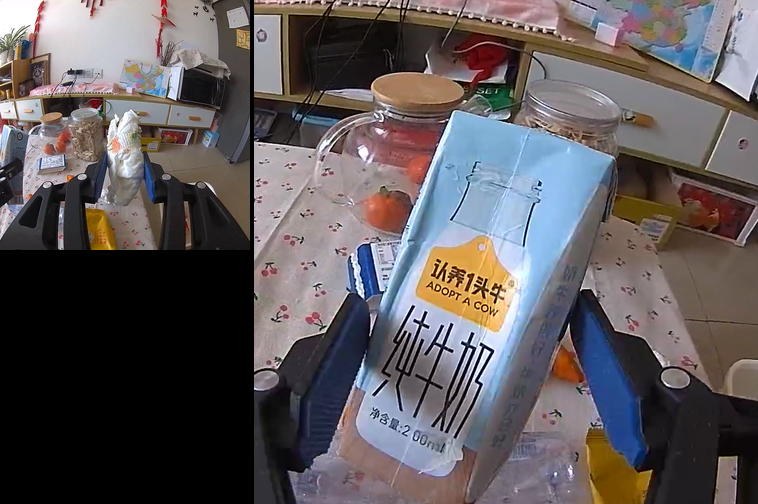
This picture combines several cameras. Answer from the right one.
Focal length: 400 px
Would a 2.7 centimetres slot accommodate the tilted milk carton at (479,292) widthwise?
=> no
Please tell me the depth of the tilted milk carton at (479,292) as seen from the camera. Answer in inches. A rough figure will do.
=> 4 inches
